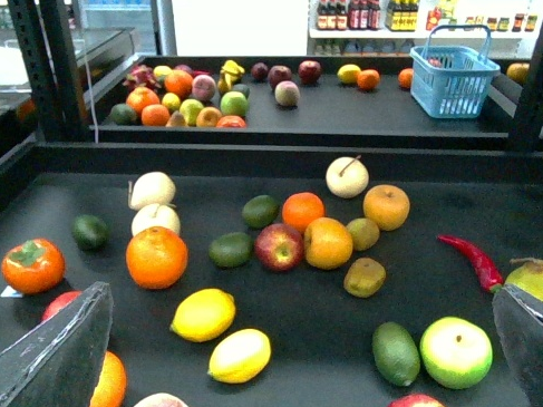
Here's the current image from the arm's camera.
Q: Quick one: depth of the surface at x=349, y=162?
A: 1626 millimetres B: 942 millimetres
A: B
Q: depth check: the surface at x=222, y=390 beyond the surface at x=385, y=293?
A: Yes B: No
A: B
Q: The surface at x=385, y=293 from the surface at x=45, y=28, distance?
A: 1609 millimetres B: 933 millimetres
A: B
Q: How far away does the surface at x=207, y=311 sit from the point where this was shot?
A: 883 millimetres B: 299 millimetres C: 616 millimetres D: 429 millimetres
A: C
